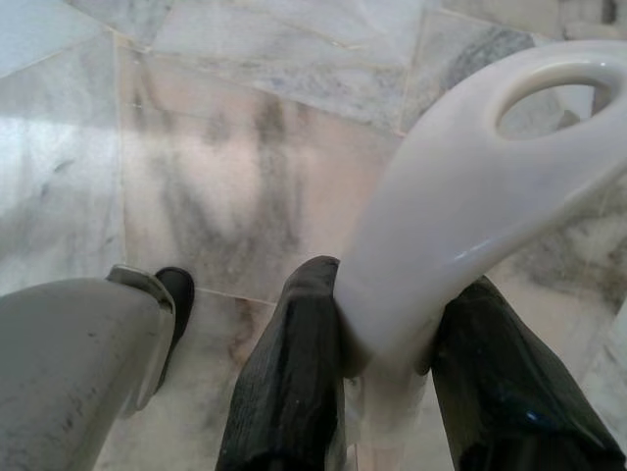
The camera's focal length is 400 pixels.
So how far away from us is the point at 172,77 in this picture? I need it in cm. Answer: 59.6 centimetres
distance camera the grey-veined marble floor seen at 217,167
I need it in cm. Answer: 61.8 centimetres
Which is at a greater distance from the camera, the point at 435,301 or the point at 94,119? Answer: the point at 94,119
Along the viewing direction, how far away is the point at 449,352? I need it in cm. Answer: 6.4 centimetres
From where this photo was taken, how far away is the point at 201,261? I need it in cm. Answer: 62.5 centimetres
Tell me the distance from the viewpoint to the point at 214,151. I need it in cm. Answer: 61.5 centimetres
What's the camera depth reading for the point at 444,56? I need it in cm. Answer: 66.9 centimetres
